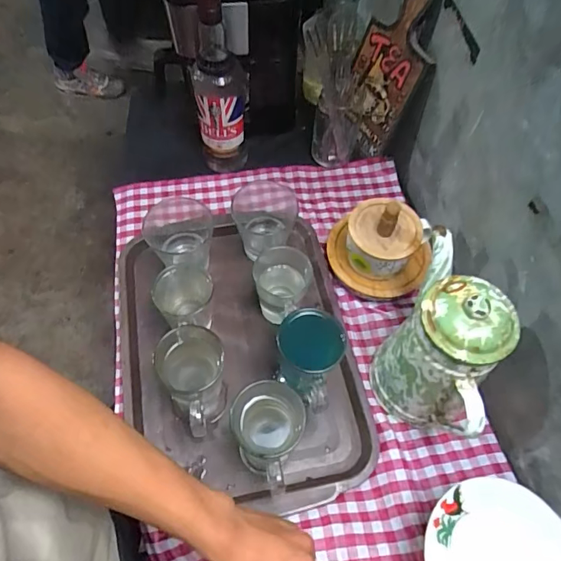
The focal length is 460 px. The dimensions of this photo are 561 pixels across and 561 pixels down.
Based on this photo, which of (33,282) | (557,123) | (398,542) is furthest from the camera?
(33,282)

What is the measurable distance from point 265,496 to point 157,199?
474 mm

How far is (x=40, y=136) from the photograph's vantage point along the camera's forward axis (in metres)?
1.612

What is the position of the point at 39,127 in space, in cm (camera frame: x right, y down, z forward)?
(-85.5, -54.1, 161.3)

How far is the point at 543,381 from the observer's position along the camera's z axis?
502 mm

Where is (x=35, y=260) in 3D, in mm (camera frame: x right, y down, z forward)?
(-751, -61, 1394)

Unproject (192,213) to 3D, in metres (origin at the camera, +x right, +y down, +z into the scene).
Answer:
(-0.142, -0.108, 0.730)

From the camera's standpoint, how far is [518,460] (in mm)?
551

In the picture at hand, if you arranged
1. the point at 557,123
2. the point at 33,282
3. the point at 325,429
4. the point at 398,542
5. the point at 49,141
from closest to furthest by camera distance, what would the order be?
the point at 557,123 → the point at 398,542 → the point at 325,429 → the point at 33,282 → the point at 49,141

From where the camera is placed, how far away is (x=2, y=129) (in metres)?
1.563

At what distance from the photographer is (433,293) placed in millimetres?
472

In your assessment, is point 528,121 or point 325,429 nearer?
point 528,121

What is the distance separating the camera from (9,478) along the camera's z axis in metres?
0.374

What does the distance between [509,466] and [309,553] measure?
303 millimetres

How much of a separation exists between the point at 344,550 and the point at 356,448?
0.382 ft

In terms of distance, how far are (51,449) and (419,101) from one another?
68.3 centimetres

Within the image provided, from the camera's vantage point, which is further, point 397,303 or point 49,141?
point 49,141

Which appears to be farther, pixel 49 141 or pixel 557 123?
pixel 49 141

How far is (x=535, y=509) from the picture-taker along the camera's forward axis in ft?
1.472

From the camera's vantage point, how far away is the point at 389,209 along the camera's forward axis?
576 millimetres

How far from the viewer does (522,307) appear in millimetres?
521

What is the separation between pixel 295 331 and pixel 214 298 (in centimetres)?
19.4

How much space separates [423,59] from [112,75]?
1.417m
